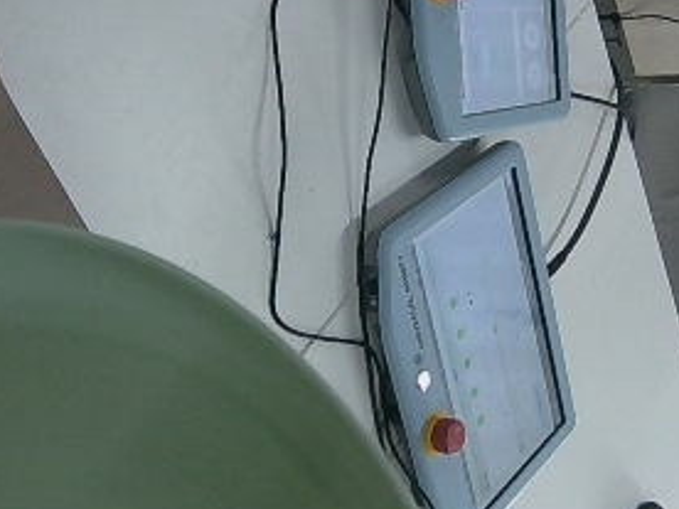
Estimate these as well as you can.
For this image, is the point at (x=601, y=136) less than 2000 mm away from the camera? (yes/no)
yes
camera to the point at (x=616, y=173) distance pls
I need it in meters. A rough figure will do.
~1.19 m
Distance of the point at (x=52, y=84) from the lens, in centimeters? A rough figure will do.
~65 cm
